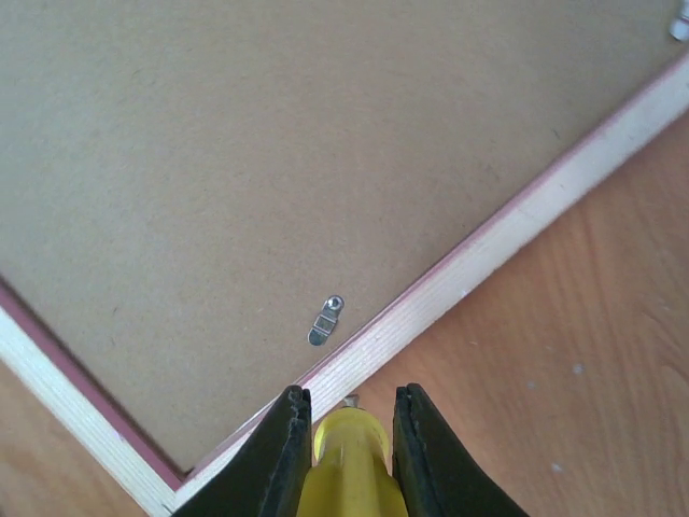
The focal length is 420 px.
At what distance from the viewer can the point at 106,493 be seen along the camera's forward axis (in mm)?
195

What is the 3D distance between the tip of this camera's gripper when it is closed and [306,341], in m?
0.095

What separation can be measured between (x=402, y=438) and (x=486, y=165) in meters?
0.138

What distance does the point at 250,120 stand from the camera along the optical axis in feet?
0.599

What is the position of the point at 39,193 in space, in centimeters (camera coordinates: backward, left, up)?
(-18.4, 13.5, 2.8)

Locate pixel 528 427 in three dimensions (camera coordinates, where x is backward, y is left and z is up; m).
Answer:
(-0.193, -0.085, -0.079)

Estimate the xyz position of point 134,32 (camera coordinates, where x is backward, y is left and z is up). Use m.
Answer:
(-0.179, 0.090, 0.096)

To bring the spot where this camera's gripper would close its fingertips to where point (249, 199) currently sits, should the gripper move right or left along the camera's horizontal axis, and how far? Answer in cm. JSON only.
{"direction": "left", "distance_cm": 4.3}

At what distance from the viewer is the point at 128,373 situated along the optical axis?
19.0 cm

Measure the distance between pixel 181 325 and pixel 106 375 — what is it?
1.51 inches

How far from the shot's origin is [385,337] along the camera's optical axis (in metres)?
0.187

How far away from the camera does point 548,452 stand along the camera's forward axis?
0.194 m

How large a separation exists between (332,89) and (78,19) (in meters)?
0.113

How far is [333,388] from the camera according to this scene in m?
0.187

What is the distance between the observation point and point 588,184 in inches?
7.27

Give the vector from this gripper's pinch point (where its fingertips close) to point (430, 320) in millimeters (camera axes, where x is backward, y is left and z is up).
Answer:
(-92, -37, 4)

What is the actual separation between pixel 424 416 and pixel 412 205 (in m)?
0.123

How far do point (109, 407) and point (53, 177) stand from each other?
0.340 feet

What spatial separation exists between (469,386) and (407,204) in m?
0.088

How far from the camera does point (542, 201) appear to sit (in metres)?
0.184

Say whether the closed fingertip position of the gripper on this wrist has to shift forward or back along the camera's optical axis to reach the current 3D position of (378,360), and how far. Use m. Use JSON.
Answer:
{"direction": "forward", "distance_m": 0.092}

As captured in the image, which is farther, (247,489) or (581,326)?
(581,326)

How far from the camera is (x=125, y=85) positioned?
0.181 meters

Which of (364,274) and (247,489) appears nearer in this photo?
(247,489)
